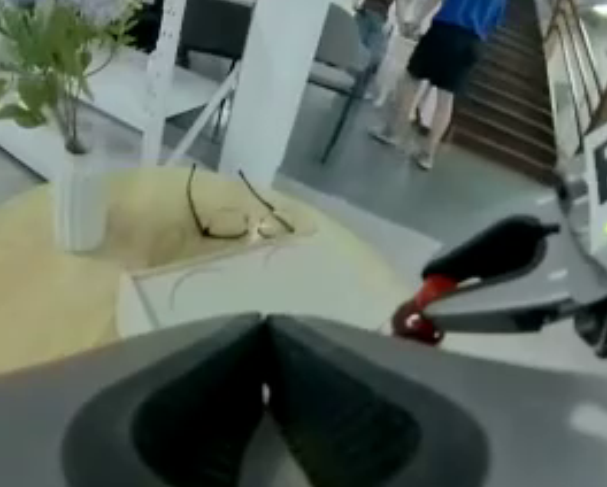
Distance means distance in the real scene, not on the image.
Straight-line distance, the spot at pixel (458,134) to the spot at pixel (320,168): 212.8 centimetres.
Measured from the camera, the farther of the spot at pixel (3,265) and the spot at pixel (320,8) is the spot at pixel (320,8).
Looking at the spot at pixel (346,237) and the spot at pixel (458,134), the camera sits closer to the spot at pixel (346,237).
